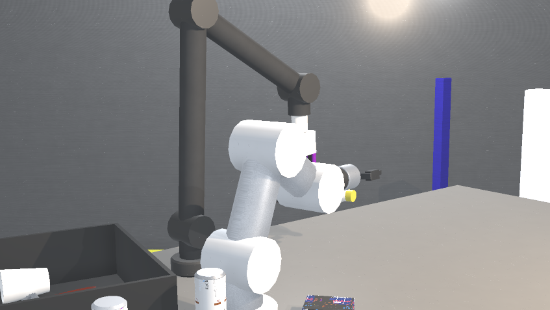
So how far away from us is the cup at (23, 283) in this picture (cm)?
135 centimetres
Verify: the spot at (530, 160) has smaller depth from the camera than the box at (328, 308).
no
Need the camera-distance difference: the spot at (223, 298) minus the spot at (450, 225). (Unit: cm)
-77 centimetres
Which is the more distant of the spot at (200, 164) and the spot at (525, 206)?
the spot at (525, 206)
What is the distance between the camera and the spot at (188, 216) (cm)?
152 centimetres
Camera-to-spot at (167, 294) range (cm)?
118 centimetres
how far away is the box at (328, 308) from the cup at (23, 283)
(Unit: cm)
61 centimetres
